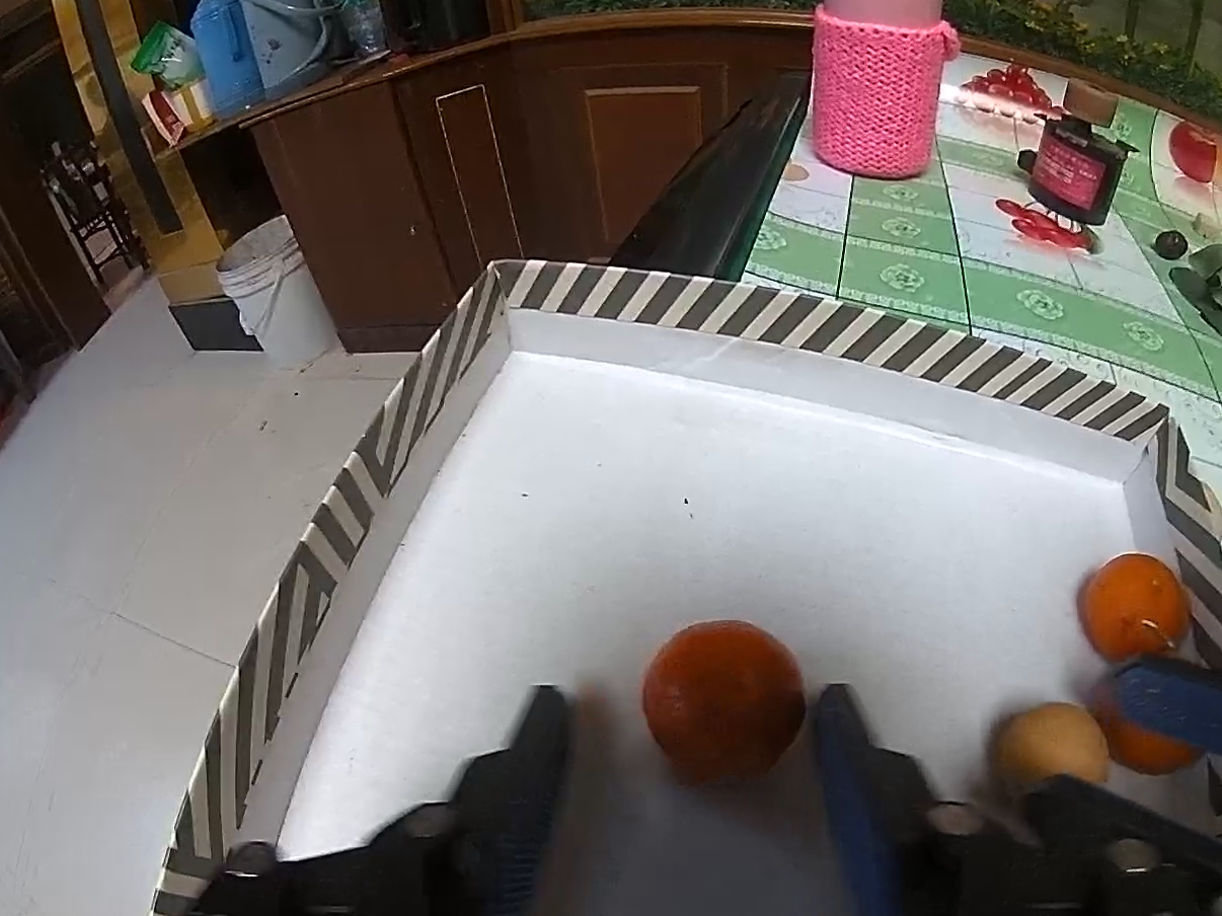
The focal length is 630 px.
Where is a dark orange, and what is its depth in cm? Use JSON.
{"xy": [723, 701], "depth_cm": 11.1}
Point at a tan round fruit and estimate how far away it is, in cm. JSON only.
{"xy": [1051, 747], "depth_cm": 11.2}
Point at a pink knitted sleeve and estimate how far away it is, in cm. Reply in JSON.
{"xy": [879, 78], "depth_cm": 26.0}
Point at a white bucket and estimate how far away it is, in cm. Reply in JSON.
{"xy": [276, 301], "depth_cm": 127.1}
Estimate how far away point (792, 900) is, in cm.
11.4
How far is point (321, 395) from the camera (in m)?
1.346
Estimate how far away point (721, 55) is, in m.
0.875
